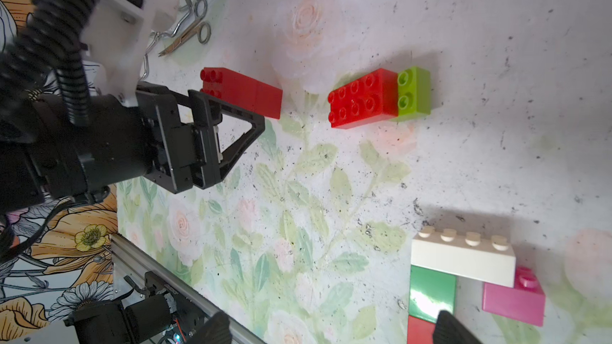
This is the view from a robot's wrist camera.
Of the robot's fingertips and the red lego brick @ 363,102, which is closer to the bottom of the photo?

the robot's fingertips

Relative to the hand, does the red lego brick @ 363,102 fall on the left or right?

right

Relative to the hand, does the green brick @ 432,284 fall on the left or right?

right

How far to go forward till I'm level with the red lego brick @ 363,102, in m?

0.139 meters

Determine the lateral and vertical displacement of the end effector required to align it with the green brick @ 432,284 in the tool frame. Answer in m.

right by 0.073 meters, down by 0.052 meters

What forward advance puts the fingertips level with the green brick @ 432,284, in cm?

6.5 centimeters

